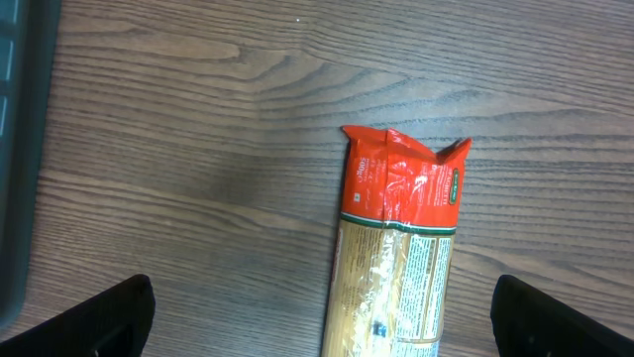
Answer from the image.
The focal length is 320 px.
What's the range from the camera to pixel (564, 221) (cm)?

25.2

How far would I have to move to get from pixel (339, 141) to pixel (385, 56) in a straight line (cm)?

7.4

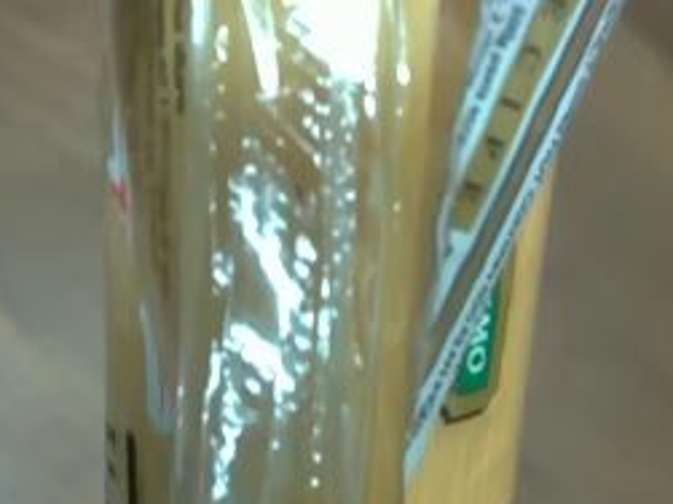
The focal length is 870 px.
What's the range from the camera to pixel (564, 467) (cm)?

46.7

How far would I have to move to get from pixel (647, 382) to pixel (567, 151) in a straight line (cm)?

13.9

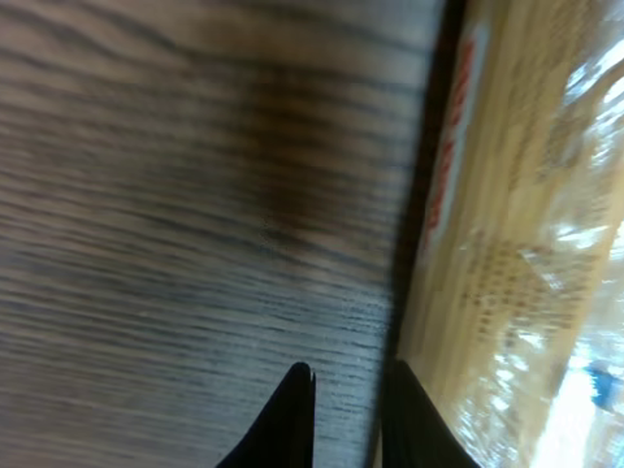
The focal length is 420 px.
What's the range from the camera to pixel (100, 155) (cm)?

11.3

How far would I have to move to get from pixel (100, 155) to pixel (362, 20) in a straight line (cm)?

7.4

